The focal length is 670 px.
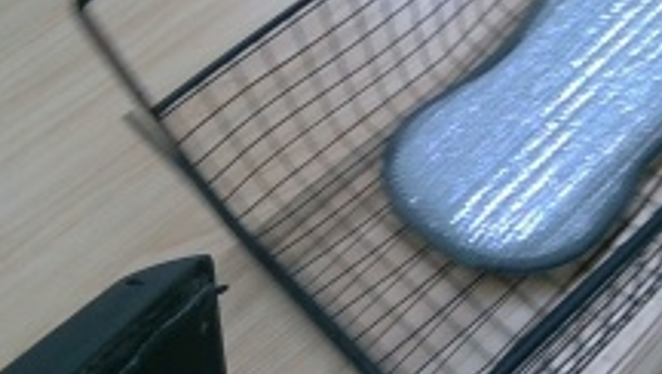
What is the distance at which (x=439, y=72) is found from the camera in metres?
0.316

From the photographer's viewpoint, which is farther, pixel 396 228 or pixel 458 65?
pixel 458 65

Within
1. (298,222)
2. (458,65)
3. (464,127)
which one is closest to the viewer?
(464,127)

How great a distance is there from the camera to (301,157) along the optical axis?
306 mm

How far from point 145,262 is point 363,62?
13.4cm

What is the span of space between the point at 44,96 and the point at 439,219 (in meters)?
0.232

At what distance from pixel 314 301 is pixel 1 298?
141 mm

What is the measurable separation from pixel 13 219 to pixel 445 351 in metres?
0.212

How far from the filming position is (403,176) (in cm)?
25.6

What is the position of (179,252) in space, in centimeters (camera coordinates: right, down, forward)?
(-6.2, 2.9, 29.6)

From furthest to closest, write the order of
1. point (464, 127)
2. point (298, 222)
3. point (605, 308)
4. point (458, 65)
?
point (458, 65), point (298, 222), point (464, 127), point (605, 308)

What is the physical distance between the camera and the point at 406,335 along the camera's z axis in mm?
243

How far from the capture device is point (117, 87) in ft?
1.195

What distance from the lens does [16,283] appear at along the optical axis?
12.24 inches

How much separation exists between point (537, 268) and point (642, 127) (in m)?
0.072

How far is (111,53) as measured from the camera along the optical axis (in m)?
0.364

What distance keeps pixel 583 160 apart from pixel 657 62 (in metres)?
0.057

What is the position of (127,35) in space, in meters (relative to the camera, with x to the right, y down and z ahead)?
(-0.104, -0.079, 0.384)

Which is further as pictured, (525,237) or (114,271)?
(114,271)

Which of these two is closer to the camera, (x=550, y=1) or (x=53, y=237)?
(x=550, y=1)

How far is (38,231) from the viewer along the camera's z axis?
12.75 inches

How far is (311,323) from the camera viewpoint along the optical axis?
260mm

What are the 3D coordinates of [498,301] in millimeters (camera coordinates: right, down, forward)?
(62, 43, 239)
